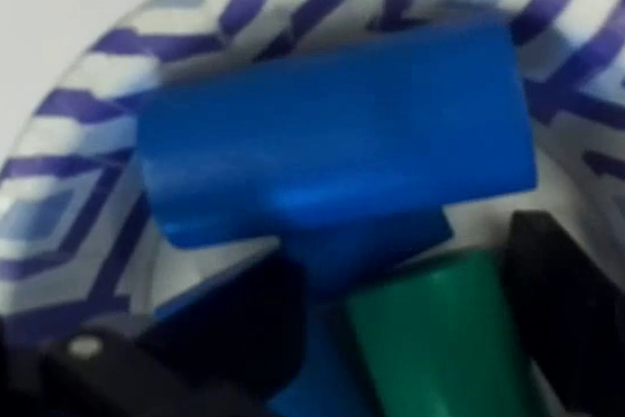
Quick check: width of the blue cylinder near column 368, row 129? Approximately 2.8 cm
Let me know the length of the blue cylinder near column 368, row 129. Approximately 6.1 cm
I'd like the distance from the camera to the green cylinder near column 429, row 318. Approximately 14.3 cm
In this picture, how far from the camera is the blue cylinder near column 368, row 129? Approximately 13.2 cm
